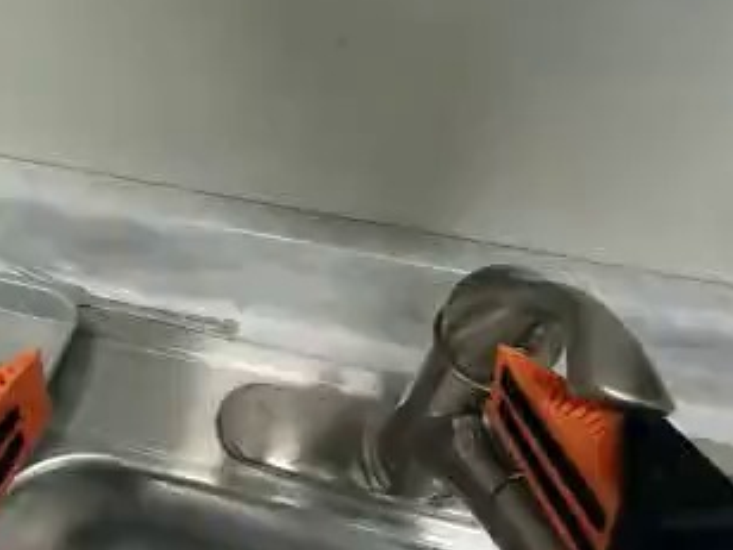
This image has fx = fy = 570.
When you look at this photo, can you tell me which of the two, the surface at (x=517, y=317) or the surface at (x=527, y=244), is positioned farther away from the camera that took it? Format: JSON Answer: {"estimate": "surface at (x=527, y=244)"}
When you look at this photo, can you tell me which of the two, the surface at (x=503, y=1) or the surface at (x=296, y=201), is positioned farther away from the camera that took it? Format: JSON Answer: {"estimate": "surface at (x=296, y=201)"}
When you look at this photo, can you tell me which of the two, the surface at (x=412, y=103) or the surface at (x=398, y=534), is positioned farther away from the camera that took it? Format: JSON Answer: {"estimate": "surface at (x=398, y=534)"}
